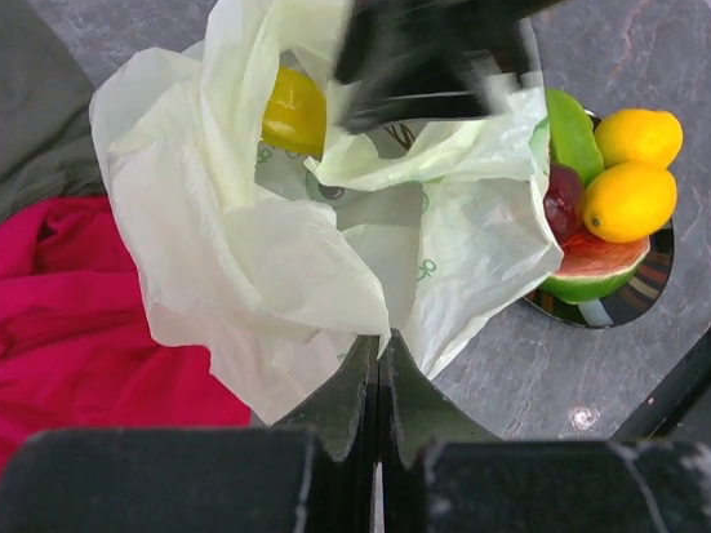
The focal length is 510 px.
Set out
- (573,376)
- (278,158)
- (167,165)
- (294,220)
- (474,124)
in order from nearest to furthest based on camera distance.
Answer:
(294,220) < (167,165) < (474,124) < (278,158) < (573,376)

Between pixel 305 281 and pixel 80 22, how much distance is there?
36.6 centimetres

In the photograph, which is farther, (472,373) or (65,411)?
(472,373)

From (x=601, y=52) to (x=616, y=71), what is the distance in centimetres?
2.7

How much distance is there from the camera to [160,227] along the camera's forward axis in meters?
0.213

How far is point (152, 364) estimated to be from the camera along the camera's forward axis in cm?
32.1

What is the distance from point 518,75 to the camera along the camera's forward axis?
0.677 feet

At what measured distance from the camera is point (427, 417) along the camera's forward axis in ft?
0.278

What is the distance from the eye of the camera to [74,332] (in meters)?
0.313

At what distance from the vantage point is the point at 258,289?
0.588 feet

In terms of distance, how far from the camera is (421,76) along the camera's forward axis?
213 millimetres

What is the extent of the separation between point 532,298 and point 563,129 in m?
0.153

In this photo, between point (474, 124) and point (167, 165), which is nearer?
point (167, 165)

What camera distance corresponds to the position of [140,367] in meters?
0.320

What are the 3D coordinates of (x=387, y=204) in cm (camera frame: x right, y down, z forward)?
(2.2, -4.1, 34.1)

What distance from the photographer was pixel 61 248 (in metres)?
0.329

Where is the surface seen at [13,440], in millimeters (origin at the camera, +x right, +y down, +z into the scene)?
(-193, 99, 292)

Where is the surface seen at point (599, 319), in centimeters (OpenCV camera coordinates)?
(21.0, 4.6, 42.1)

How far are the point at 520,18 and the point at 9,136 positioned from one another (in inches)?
12.76

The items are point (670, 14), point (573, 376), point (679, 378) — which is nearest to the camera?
point (573, 376)

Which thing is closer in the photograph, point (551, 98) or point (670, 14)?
point (551, 98)

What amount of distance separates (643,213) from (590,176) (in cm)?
5.7

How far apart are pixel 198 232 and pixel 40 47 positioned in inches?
10.98
